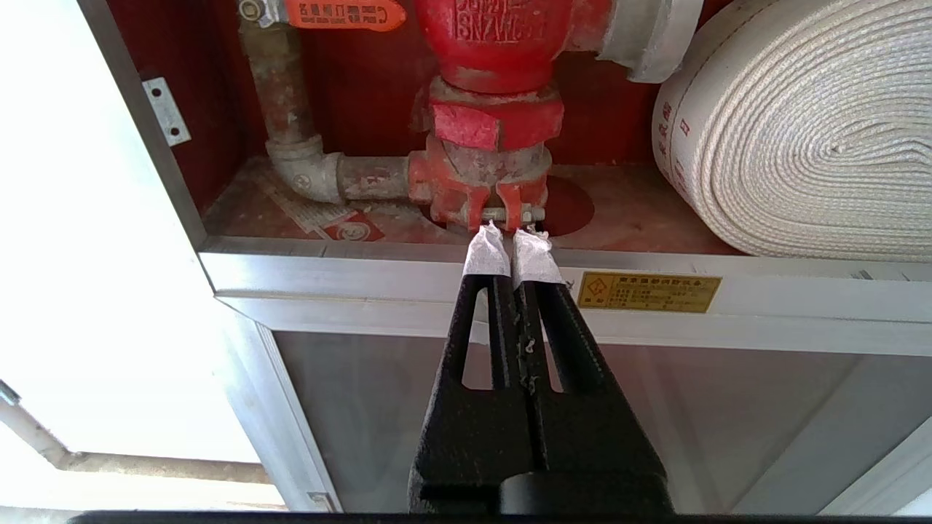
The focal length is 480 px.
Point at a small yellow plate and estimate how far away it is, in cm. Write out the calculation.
Pixel: (647, 291)
Endpoints: (580, 289), (714, 295)
Span in pixels = √((714 - 580)² + (295 - 289)²) = 134 px
Real span ≈ 9.1 cm
Distance = focal length × real span / span in pixels = 480 × 9.1 / 134 = 32.6 cm
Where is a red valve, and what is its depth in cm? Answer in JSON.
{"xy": [494, 87], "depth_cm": 28.9}
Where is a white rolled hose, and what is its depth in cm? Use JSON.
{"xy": [808, 130], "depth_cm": 28.8}
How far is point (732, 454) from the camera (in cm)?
45.7
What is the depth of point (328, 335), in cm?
37.4
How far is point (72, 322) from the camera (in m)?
0.722
